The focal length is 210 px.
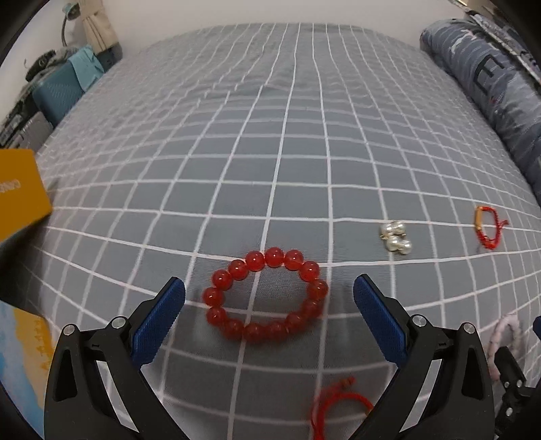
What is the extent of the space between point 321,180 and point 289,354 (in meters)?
0.14

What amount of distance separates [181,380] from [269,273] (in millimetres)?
98

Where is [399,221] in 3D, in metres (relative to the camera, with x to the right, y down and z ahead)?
(0.107, -0.001, 0.148)

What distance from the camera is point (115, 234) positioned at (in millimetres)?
158

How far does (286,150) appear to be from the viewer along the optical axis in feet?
0.68

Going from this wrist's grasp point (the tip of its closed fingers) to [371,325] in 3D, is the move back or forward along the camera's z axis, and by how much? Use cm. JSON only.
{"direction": "back", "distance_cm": 4.6}

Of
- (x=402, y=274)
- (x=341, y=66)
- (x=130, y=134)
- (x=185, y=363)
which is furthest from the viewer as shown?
(x=341, y=66)

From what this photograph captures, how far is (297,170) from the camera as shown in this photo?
19.0 centimetres

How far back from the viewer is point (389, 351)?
0.205 feet

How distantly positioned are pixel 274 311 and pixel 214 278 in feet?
0.15

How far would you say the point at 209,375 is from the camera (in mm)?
100

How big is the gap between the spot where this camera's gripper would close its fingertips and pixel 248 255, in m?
0.02

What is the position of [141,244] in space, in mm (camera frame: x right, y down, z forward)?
(-109, 19, 153)

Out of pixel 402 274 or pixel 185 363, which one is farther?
pixel 402 274

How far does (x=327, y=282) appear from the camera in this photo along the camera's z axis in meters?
0.13

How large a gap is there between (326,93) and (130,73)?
68.9 centimetres

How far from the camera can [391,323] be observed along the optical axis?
0.07 meters

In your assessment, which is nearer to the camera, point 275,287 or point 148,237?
point 275,287

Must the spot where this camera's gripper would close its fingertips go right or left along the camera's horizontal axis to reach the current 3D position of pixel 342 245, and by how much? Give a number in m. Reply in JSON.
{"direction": "right", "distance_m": 0.054}

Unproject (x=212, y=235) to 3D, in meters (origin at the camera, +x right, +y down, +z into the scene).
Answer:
(-0.044, 0.010, 0.157)

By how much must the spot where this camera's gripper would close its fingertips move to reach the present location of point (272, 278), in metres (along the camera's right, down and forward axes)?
(0.003, 0.003, 0.006)

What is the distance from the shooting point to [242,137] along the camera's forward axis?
0.22m

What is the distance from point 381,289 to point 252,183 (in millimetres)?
137

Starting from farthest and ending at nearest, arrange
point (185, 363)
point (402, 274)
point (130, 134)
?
point (130, 134), point (402, 274), point (185, 363)

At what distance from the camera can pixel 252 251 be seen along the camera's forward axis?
5.67 inches

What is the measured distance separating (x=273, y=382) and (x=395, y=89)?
516 millimetres

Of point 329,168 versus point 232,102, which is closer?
point 329,168
